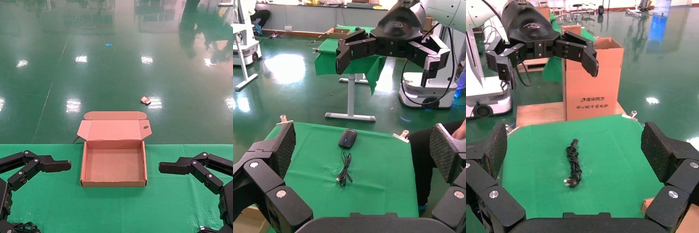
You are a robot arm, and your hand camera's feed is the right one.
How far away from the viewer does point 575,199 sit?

Somewhere near 0.641 m.

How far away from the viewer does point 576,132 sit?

Somewhere near 0.926 m.

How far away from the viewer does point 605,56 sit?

Somewhere near 1.376 m.

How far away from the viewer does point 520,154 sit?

Somewhere near 0.791 m.

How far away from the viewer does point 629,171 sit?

Somewhere near 0.748 m.

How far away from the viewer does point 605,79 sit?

Somewhere near 1.480 m.

